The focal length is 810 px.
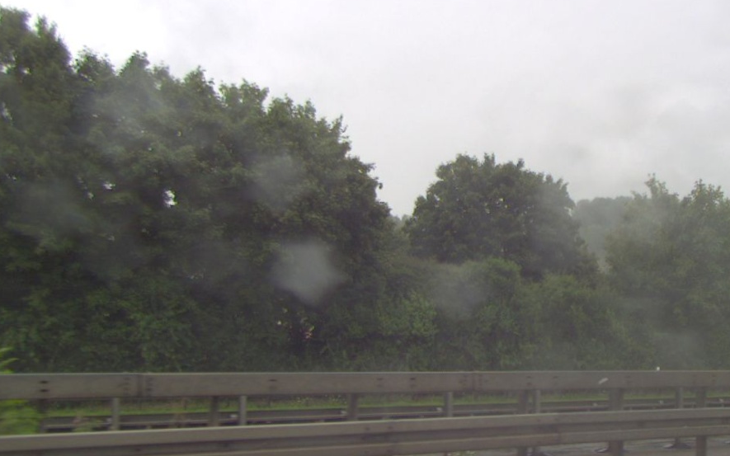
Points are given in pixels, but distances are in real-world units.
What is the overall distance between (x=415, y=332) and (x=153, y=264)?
34.8 feet

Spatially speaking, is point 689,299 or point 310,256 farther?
point 689,299

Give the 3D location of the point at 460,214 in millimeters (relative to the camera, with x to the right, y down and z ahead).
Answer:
(5107, -649, 43072)

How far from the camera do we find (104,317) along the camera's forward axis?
28650 millimetres

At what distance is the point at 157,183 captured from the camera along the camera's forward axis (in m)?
30.3

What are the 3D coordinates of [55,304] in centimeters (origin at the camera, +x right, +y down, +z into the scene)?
(-1038, 257, 2862)

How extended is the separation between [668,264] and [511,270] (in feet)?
30.0

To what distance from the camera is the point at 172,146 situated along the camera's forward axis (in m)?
28.9

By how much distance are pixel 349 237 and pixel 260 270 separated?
13.5 ft

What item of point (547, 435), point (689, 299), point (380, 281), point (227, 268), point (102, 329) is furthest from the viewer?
point (689, 299)

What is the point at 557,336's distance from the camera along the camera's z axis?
122 feet

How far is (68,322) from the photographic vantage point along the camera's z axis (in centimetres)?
2828

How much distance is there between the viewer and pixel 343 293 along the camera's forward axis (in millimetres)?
32714

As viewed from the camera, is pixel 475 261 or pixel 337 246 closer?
pixel 337 246

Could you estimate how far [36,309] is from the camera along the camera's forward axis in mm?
28266

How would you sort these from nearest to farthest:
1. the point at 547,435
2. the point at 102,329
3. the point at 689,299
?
the point at 547,435 → the point at 102,329 → the point at 689,299

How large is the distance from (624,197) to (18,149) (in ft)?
102

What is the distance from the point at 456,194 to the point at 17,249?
22.5m

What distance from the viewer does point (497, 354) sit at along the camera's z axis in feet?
112

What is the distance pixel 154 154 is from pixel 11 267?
5842 millimetres

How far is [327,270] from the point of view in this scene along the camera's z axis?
32.8 meters

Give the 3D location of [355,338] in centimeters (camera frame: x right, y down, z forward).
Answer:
(-33, 426, 3250)

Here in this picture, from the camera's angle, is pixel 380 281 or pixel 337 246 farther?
pixel 380 281
